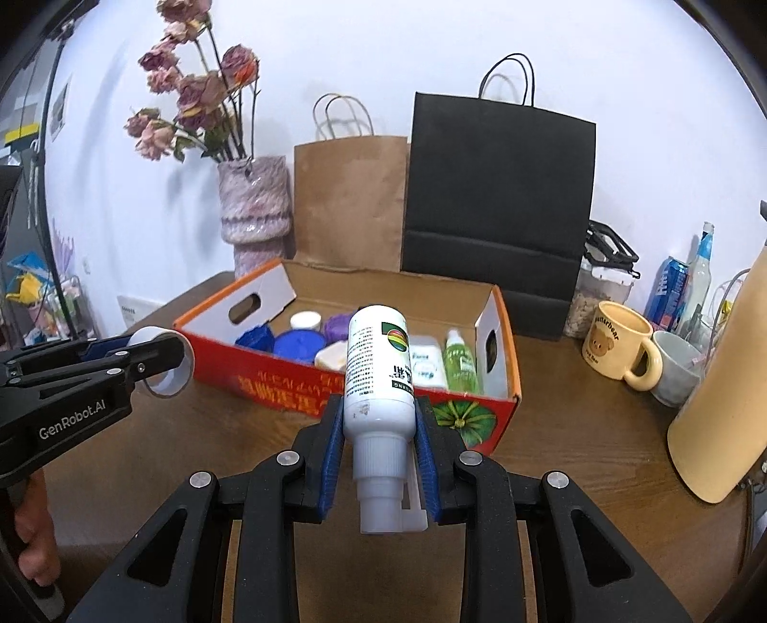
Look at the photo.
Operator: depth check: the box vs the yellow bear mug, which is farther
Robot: The box.
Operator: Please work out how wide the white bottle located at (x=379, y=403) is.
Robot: ~2.5 cm.
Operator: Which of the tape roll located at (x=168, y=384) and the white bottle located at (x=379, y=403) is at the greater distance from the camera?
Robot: The tape roll.
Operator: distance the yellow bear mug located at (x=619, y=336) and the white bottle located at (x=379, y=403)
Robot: ~34.9 cm.
